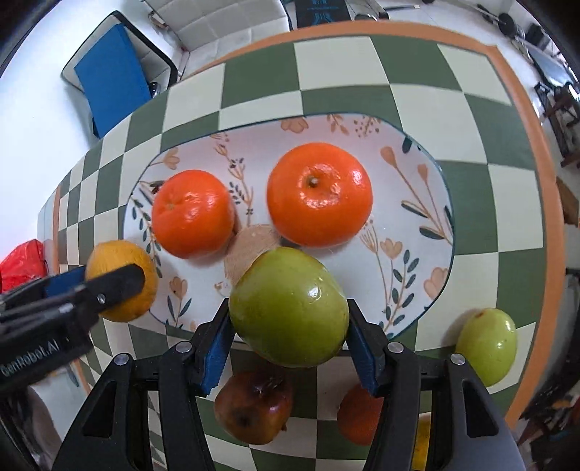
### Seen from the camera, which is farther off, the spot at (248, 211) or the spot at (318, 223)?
spot at (248, 211)

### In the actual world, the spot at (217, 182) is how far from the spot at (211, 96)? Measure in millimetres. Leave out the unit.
130

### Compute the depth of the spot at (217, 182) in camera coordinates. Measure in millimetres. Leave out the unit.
137

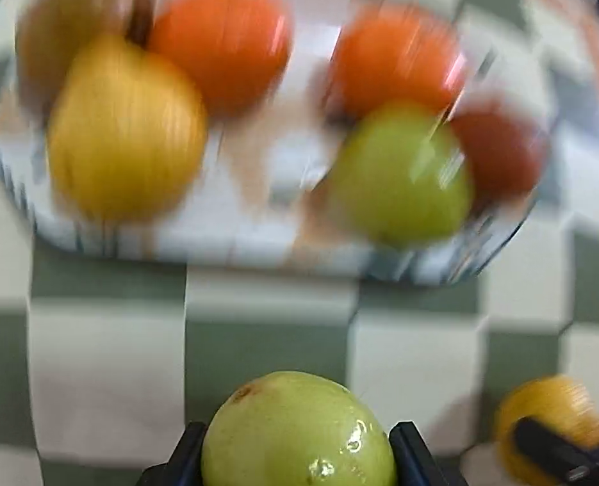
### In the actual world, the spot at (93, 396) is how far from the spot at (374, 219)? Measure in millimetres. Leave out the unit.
153

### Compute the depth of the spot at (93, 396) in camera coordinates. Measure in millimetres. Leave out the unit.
162

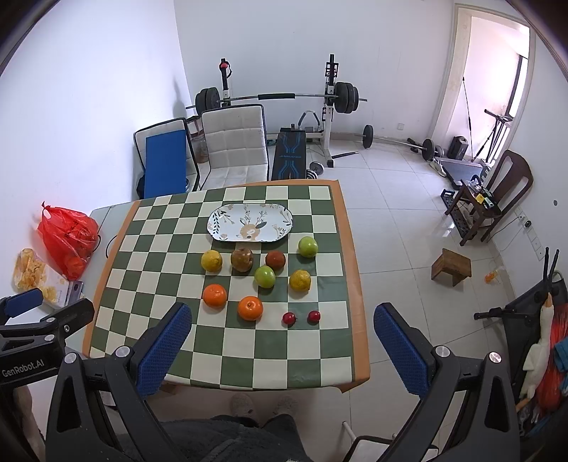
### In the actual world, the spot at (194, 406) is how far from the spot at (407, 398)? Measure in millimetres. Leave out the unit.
1238

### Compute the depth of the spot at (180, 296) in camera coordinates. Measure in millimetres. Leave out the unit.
572

